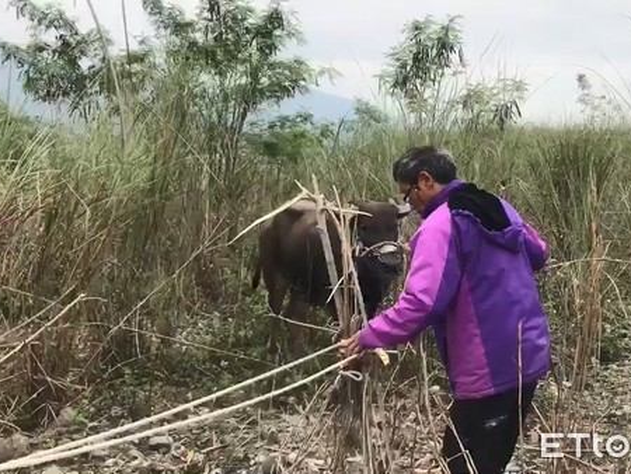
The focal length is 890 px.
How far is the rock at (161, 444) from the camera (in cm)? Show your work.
Edge pixels: (147, 442), (173, 443)
Actual span: about 12.4 cm
Apparent span = sqrt((173 - 147)^2 + (443 - 442)^2) = 26 px
Distance from the camera = focal length * actual span / apparent span = 890 * 12.4 / 26 = 424.5 cm
